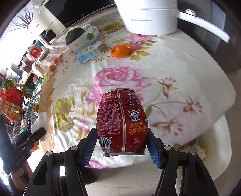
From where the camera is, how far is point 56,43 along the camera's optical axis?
0.374 m

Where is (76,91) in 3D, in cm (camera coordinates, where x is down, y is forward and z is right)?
(-4.9, 27.6, -14.5)

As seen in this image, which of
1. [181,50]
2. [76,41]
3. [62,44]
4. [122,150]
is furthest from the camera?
[62,44]

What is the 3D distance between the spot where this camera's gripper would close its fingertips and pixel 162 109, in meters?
0.099

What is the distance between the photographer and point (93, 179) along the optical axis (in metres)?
0.449

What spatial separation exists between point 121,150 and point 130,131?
23 millimetres

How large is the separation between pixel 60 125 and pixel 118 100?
262 mm

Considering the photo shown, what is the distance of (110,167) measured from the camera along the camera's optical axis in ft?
0.637

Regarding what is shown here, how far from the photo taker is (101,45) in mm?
253

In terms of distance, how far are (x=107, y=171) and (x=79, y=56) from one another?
610mm

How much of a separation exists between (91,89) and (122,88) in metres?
0.172

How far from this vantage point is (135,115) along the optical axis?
103 mm

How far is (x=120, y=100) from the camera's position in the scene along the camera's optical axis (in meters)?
0.106

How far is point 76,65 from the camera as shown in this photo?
0.326 meters

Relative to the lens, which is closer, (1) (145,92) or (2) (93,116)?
(1) (145,92)

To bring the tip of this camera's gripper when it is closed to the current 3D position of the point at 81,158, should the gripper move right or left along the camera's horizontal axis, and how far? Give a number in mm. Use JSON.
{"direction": "left", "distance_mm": 34}

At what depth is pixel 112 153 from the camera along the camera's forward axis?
9.1cm

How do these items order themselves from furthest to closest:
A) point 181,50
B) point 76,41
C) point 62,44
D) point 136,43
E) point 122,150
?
1. point 62,44
2. point 76,41
3. point 136,43
4. point 181,50
5. point 122,150

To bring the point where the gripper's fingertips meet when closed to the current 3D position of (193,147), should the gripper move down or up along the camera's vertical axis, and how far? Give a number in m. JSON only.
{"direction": "down", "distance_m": 0.046}

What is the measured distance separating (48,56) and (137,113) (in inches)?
27.34

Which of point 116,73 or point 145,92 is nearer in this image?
point 145,92

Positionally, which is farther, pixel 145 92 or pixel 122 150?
pixel 145 92

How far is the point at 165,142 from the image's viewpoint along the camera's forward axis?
0.152 metres

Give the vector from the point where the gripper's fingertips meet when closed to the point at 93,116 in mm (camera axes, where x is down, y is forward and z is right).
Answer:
(-10, 98, -71)

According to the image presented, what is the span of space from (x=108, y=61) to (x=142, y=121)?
23.4cm

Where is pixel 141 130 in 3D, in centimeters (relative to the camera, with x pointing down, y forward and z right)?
(2.7, 9.8, 2.2)

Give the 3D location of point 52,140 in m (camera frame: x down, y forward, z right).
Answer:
(0.126, 0.257, -0.254)
